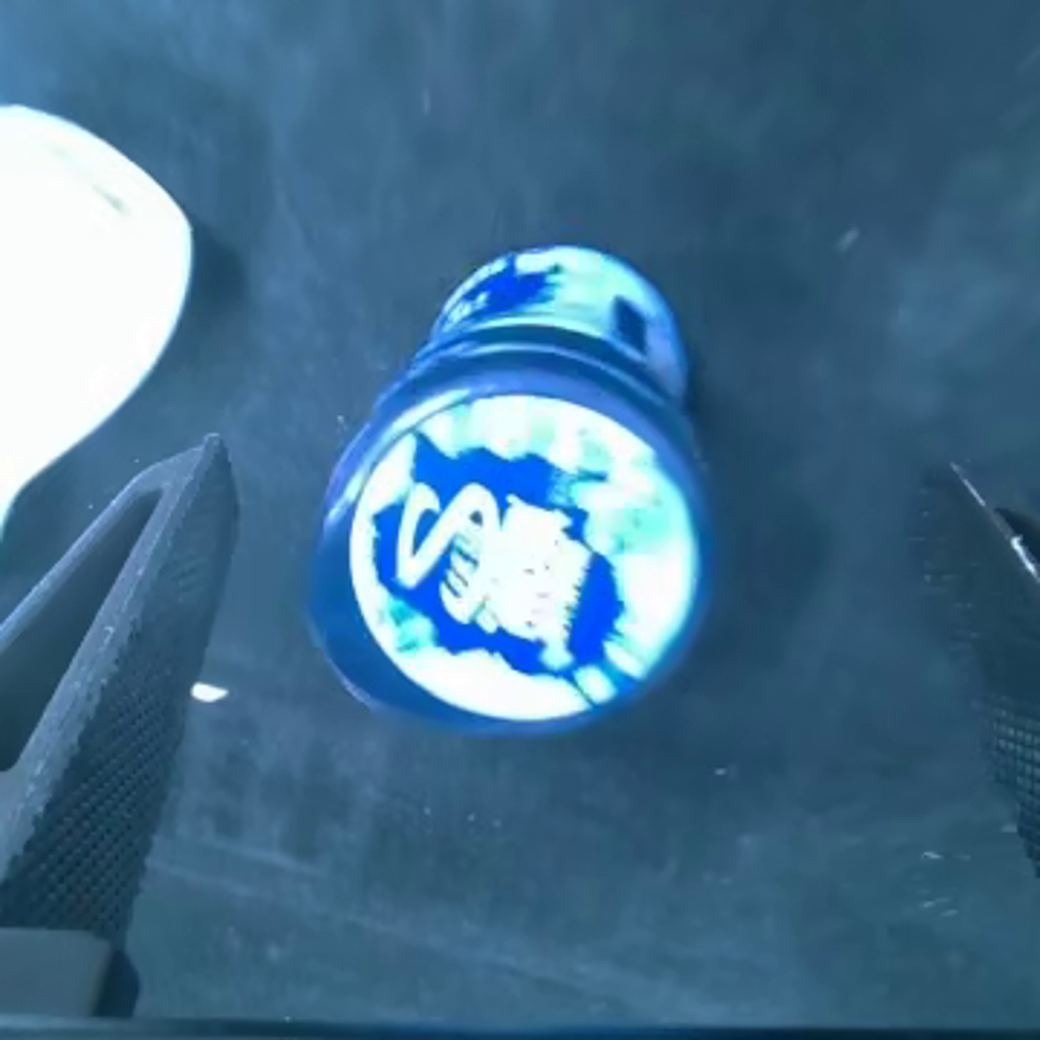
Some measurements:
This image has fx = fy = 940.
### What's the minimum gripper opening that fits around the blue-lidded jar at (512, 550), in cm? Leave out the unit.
4.4

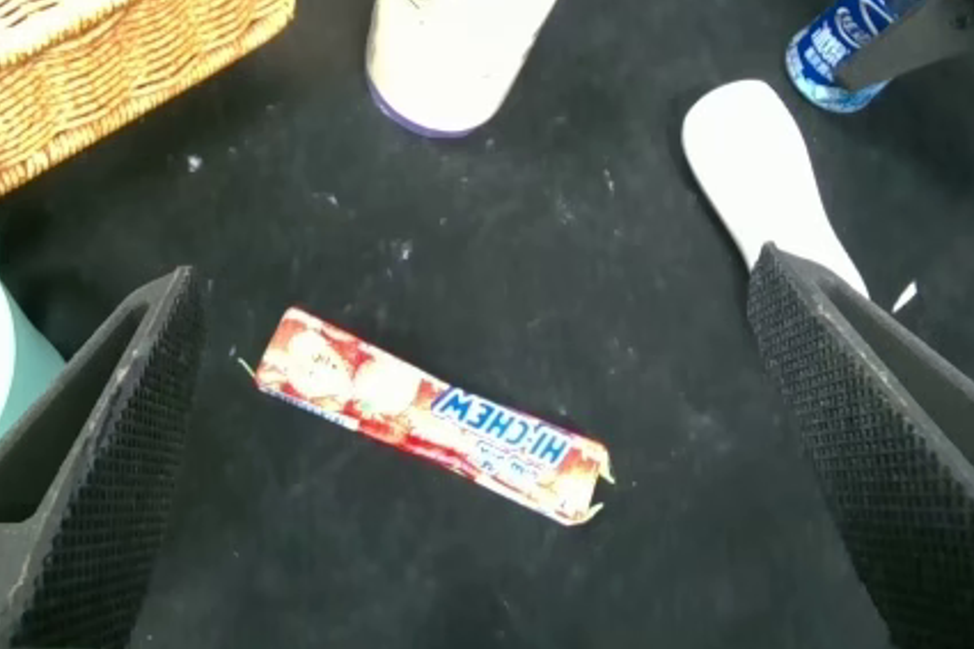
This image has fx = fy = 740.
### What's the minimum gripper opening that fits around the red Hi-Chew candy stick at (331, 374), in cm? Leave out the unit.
2.7

